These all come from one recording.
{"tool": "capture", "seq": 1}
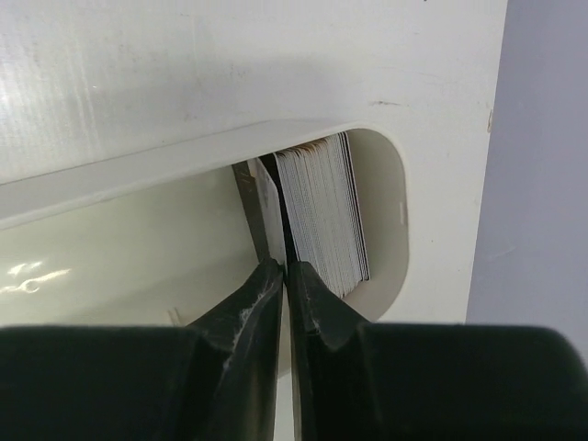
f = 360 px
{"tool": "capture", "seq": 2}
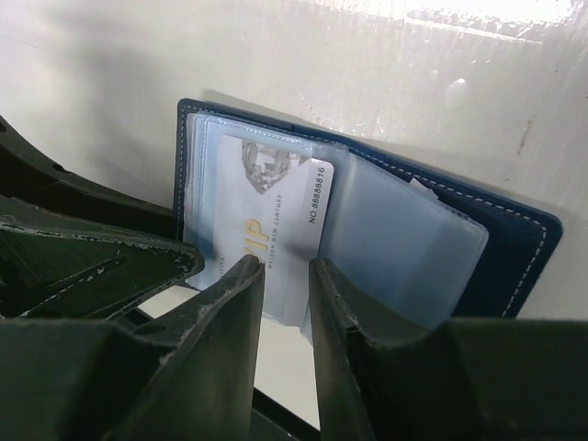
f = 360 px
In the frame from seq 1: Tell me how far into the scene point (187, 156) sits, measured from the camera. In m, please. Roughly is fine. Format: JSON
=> {"result_m": 0.17}
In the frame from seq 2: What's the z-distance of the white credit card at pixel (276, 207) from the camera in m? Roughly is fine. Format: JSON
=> {"result_m": 0.16}
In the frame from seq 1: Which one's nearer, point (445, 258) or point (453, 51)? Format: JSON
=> {"result": "point (453, 51)"}
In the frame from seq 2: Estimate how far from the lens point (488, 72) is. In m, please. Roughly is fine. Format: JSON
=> {"result_m": 0.11}
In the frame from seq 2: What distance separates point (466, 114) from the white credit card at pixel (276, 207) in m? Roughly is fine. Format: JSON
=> {"result_m": 0.08}
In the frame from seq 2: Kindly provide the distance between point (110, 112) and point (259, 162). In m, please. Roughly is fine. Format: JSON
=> {"result_m": 0.11}
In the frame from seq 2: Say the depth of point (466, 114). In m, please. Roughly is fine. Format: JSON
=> {"result_m": 0.12}
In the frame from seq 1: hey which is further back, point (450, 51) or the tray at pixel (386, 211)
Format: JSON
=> {"result": "point (450, 51)"}
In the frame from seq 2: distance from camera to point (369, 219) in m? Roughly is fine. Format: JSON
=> {"result_m": 0.14}
